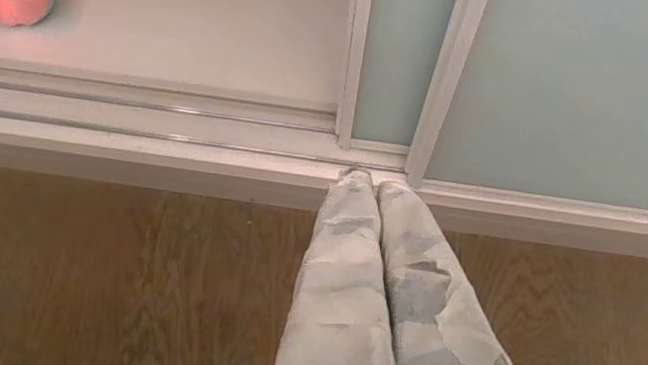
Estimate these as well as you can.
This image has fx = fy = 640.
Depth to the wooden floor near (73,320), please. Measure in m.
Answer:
Close to 0.685 m.
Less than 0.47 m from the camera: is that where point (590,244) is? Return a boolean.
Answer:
False
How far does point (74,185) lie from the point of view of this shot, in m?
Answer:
Around 0.768 m.
